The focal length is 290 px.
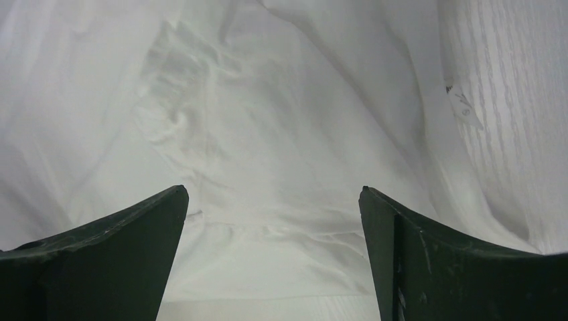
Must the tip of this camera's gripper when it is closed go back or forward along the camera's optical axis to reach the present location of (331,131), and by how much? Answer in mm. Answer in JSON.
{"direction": "forward", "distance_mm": 40}

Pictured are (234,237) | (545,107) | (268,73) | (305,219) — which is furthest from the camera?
(234,237)

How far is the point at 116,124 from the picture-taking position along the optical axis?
0.899ft

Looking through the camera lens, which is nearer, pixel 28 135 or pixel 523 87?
pixel 523 87

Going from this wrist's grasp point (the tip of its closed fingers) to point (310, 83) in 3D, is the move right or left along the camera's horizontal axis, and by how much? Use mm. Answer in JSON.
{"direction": "right", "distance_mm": 25}

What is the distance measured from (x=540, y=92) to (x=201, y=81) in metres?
0.202

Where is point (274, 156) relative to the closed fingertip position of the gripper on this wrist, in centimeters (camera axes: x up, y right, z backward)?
(2.0, 0.1, -6.6)

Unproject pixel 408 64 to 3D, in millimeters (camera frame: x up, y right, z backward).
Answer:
(51, 69, -156)

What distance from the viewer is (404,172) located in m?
0.180

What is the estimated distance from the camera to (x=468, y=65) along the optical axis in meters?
0.145

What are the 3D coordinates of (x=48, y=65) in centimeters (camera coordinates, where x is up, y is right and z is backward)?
(9.2, -22.8, -27.9)

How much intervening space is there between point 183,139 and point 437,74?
194 mm

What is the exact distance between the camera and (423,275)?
0.078m

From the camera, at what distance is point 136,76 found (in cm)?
23.9

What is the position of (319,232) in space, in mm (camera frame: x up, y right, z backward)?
(-58, 31, -228)

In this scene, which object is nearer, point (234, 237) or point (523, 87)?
point (523, 87)

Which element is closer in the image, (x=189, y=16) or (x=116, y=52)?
(x=189, y=16)

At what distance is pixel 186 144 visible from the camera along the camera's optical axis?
0.810 ft

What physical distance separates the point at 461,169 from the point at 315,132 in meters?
0.090

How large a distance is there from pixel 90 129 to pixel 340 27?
0.886 ft

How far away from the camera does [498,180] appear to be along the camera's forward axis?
161 mm

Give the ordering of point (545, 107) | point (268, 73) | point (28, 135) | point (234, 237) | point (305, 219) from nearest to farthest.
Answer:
point (545, 107) → point (268, 73) → point (305, 219) → point (234, 237) → point (28, 135)

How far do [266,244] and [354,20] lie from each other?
19.1 centimetres

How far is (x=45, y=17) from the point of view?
25.3 cm

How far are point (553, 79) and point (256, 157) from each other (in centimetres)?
17.6

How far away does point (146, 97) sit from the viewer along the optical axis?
9.61 inches

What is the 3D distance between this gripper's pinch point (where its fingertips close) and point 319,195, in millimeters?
74
